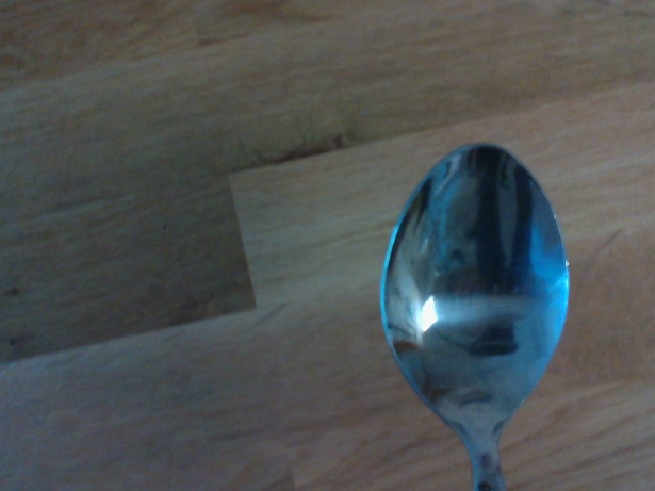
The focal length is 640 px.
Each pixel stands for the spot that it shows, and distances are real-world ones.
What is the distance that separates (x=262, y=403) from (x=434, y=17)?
146 mm

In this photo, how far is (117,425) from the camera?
0.215 metres

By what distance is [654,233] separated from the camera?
21.6 cm

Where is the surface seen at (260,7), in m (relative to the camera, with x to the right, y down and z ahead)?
(-0.024, -0.086, 0.233)

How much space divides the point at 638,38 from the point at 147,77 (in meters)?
0.173

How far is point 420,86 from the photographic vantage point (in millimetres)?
226

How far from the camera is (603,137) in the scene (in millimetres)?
221

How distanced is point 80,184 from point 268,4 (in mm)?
92

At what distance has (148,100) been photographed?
230mm

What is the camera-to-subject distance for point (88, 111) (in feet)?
0.755

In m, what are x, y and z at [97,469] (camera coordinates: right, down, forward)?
(-0.075, 0.073, 0.214)

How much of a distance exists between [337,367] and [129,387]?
0.069 metres

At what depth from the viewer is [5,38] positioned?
235 mm

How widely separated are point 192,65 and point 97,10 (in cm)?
4.1

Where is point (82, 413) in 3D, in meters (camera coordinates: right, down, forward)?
(-0.081, 0.055, 0.216)

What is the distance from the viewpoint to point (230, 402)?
0.706 ft

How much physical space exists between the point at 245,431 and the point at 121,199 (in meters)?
0.090

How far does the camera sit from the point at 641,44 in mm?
225
